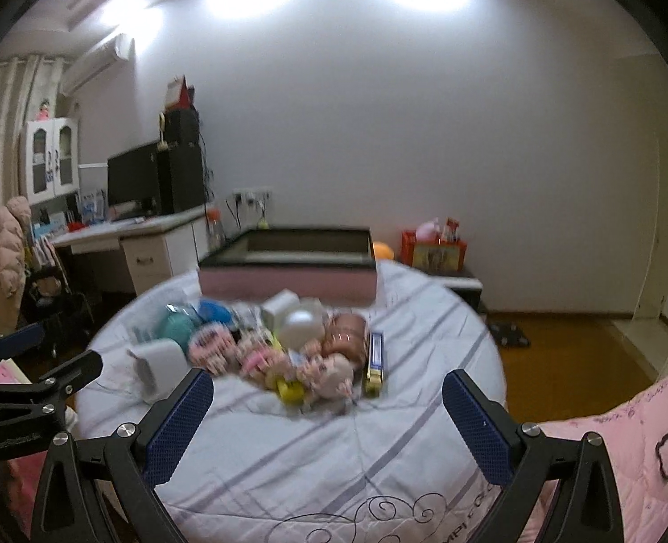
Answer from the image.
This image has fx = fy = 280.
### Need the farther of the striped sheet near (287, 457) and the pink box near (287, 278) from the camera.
The pink box

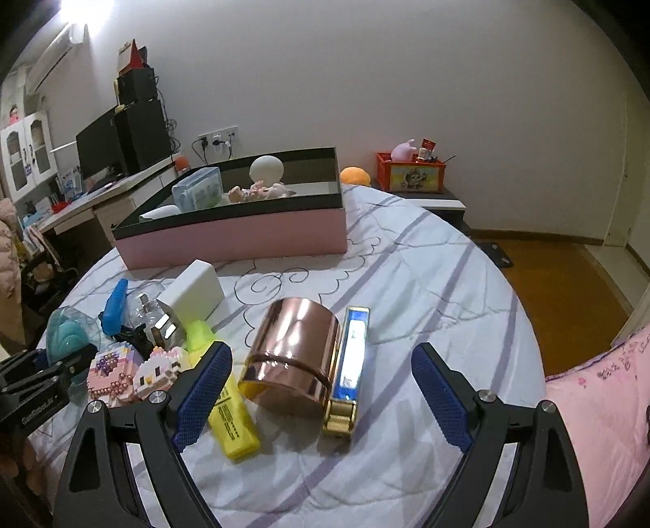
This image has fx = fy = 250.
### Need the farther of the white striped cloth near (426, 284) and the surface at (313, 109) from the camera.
The surface at (313, 109)

